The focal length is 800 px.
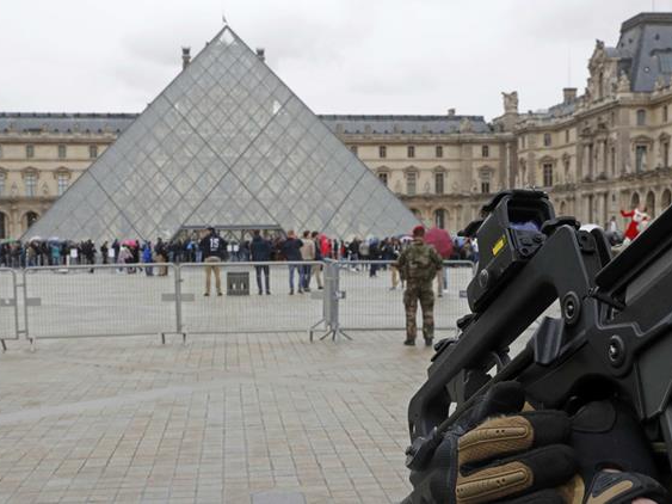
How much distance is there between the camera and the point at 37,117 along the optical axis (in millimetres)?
78052

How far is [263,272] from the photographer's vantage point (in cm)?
1255

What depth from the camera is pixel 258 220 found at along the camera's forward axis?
96.5 ft

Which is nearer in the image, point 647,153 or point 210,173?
point 210,173

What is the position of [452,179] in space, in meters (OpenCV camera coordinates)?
(11.55, -7.13, 78.06)

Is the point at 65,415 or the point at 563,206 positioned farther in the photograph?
the point at 563,206

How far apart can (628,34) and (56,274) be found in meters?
59.2

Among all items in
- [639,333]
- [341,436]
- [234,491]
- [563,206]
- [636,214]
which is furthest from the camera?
[563,206]

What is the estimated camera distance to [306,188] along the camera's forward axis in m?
28.9

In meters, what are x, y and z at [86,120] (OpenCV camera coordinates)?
(-23.91, -12.67, 77.74)

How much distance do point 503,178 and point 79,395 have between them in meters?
74.3

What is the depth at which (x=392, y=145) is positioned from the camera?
77880 mm

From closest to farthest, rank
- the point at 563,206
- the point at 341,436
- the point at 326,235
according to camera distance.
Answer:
1. the point at 341,436
2. the point at 326,235
3. the point at 563,206

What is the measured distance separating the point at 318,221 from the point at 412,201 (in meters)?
48.7

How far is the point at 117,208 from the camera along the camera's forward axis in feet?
92.6

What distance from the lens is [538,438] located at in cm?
100

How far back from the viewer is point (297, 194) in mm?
29098

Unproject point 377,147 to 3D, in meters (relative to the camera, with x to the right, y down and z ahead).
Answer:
(4.10, -10.23, 77.77)

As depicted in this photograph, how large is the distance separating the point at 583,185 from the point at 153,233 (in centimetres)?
4172

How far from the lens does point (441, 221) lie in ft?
260

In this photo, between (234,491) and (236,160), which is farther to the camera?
(236,160)

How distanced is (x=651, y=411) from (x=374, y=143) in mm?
77662

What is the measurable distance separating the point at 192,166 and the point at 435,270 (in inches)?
823
